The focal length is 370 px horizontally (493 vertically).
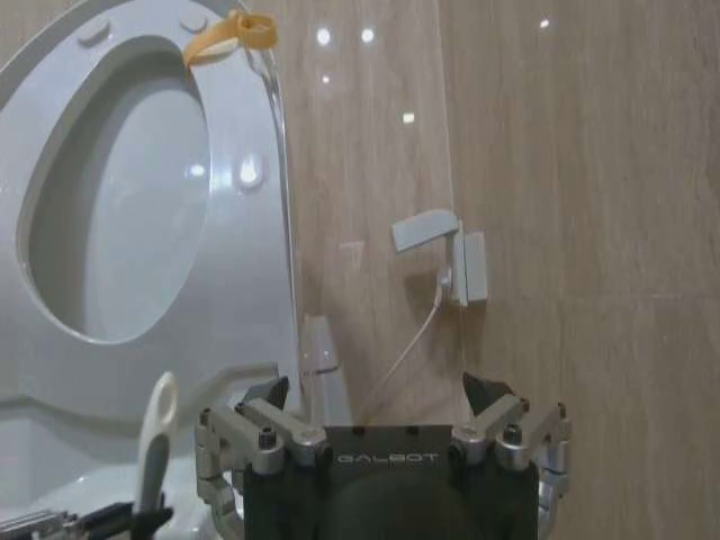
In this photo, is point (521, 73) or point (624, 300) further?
point (521, 73)

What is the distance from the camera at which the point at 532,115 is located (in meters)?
0.414

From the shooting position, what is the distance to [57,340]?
0.375m

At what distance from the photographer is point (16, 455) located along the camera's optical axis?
39.1cm

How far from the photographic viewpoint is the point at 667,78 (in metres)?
0.250

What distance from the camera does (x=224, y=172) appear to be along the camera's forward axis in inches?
15.64

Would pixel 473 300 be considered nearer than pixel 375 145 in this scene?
Yes

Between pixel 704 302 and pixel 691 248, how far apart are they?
28mm

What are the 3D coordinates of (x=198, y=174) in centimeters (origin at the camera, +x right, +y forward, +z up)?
(-20.9, 45.7, 9.9)

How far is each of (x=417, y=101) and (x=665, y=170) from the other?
0.594 metres

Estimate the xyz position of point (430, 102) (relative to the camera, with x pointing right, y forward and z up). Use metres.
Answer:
(0.140, 0.759, 0.277)

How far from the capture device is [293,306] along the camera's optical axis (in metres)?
0.382

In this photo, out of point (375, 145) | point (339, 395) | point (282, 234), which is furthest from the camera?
point (375, 145)

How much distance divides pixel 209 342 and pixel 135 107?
278 millimetres

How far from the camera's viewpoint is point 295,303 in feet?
1.270

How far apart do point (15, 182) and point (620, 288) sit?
0.615 meters

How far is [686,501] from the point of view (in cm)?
26.1

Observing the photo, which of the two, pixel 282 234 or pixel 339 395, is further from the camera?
pixel 339 395

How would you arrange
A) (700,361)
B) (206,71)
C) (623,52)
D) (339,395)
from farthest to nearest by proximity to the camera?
1. (339,395)
2. (206,71)
3. (623,52)
4. (700,361)

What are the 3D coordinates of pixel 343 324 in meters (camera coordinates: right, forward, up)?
(-0.041, 0.747, -0.070)

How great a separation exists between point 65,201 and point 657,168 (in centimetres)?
59.8

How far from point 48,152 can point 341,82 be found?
529 millimetres

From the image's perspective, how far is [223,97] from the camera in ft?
1.401
